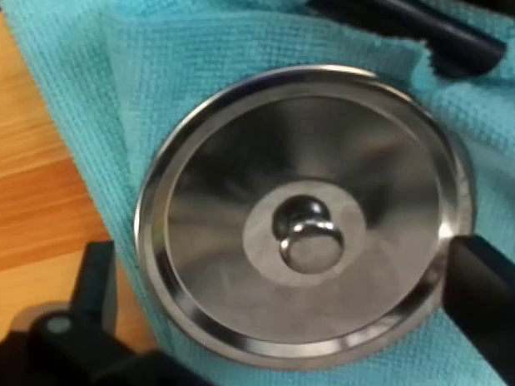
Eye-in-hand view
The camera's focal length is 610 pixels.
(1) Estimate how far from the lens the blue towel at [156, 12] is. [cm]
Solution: approx. 15.8 cm
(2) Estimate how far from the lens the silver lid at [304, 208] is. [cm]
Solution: approx. 16.3 cm
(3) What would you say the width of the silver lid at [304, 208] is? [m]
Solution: approx. 0.084 m
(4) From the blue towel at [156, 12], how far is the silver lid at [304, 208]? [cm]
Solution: approx. 6.4 cm
